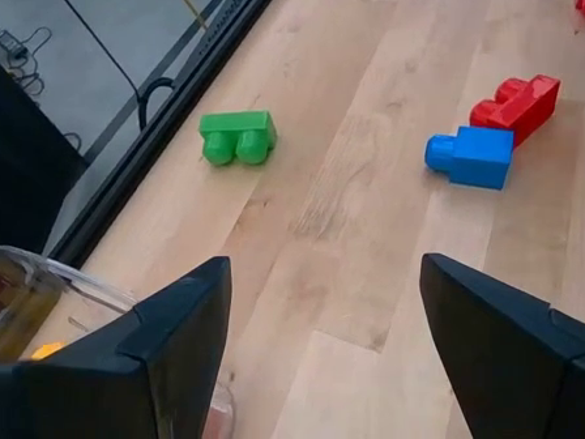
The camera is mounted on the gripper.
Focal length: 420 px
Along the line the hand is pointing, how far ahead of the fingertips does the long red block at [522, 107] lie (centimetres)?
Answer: 22.8 cm
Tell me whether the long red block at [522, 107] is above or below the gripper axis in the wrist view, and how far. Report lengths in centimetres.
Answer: Up by 1.8 cm
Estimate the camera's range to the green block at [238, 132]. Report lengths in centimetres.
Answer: 37.2 cm
